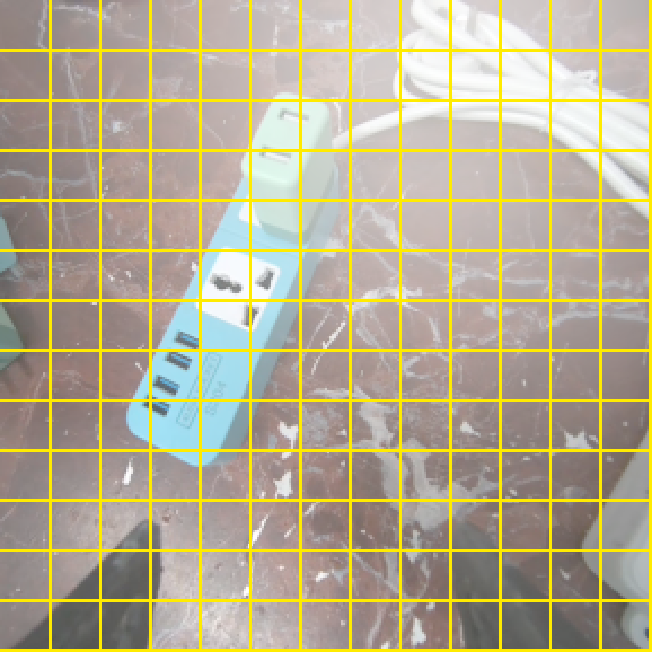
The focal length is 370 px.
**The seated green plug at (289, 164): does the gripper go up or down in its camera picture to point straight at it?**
Up.

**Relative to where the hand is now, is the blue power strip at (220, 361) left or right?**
Left.

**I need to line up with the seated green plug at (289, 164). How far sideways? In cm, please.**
Left: 0.2 cm.

